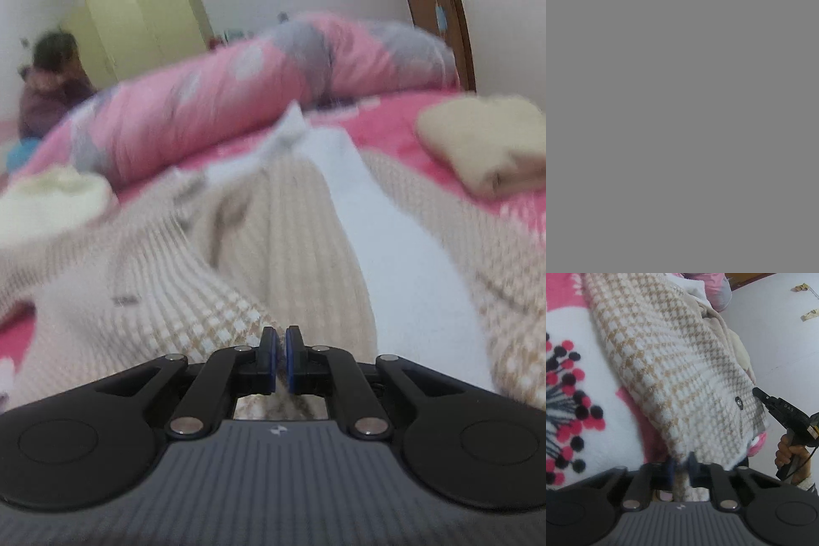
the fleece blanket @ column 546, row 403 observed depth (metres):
0.063
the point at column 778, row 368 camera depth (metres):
1.338
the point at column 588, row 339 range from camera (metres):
0.096
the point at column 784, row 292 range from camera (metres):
1.301
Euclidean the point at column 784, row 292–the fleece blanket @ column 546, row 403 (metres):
2.237
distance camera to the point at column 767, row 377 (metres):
1.392
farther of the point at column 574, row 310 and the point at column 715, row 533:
point at column 574, row 310
